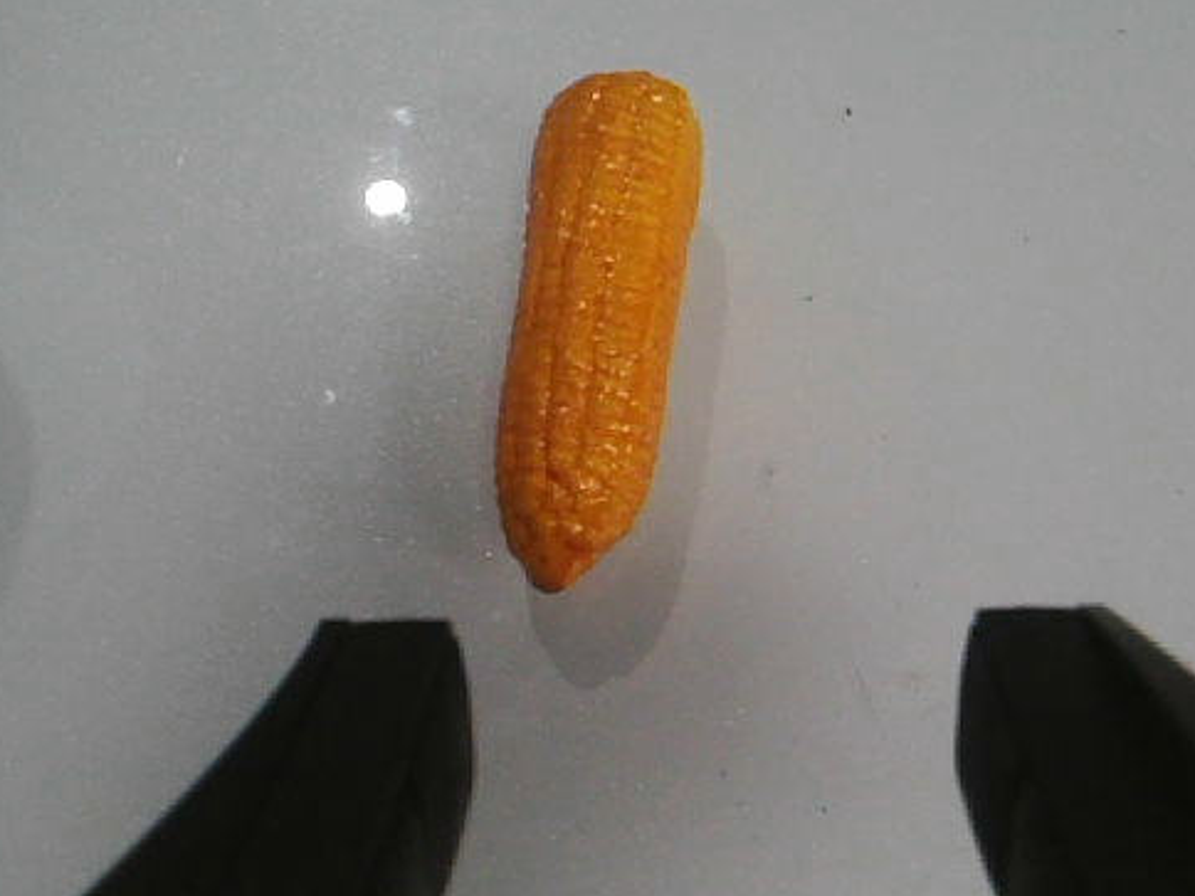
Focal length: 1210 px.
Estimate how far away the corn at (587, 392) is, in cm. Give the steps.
Physical size ~ 13.1 cm
Edge pixels: (563, 585), (629, 73)
Size in pixels = sqrt((629 - 563)**2 + (585 - 73)**2) = 516 px
Depth = focal length * physical size / size in pixels = 1210 * 13.1 / 516 = 30.7 cm
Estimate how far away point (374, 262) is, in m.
0.333
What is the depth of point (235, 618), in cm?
29.2
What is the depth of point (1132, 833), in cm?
8.6
